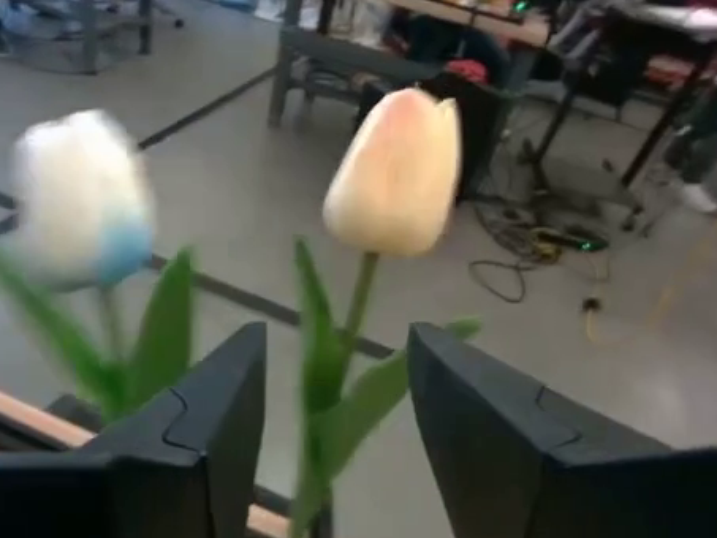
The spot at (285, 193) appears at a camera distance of 231 centimetres.
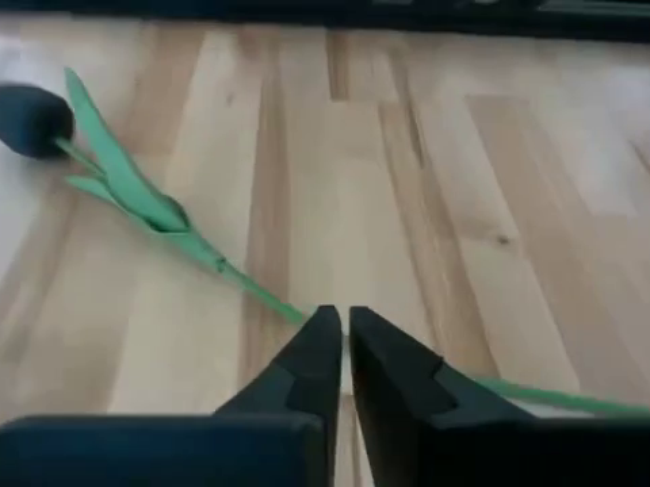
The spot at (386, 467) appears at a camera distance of 7 centimetres.
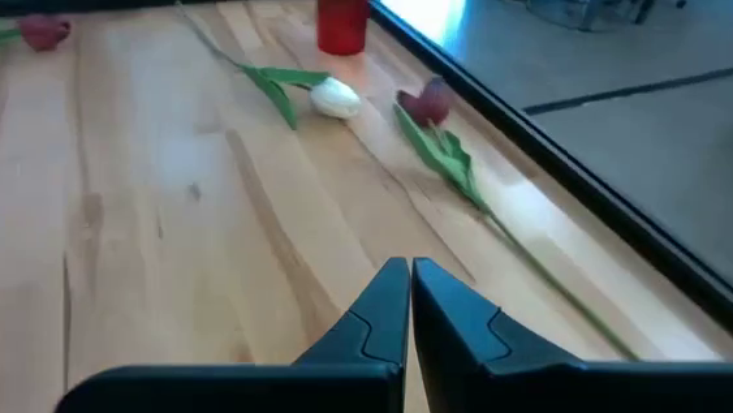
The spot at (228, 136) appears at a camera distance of 36 centimetres.
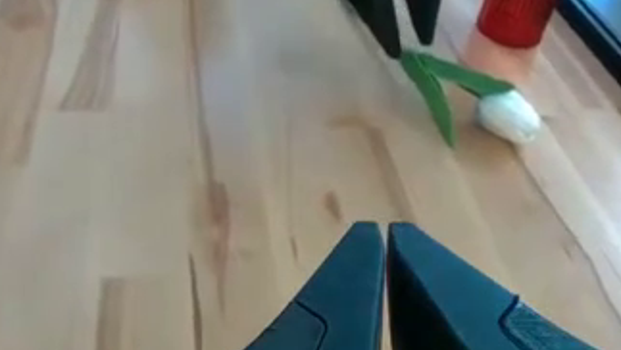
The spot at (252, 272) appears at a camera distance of 33 centimetres.
